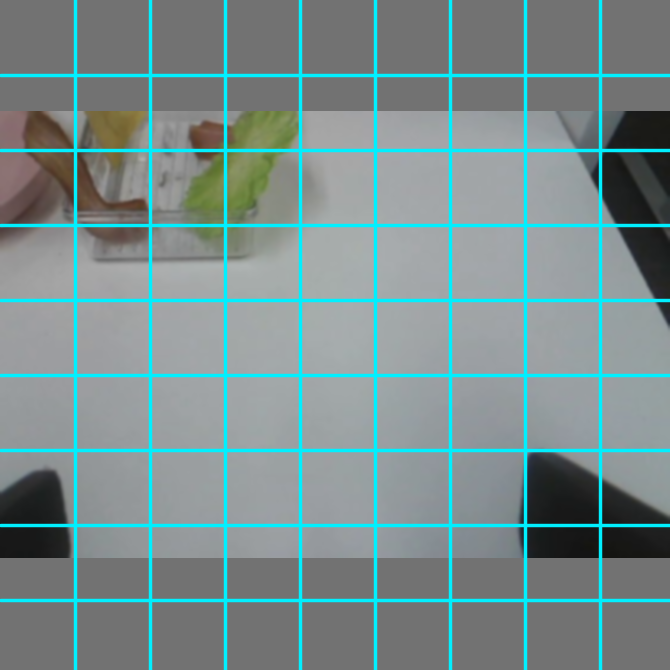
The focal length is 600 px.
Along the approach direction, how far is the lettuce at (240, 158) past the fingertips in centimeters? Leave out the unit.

36.2

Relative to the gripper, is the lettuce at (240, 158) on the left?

Yes.

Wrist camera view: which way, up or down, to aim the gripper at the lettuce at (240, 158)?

up

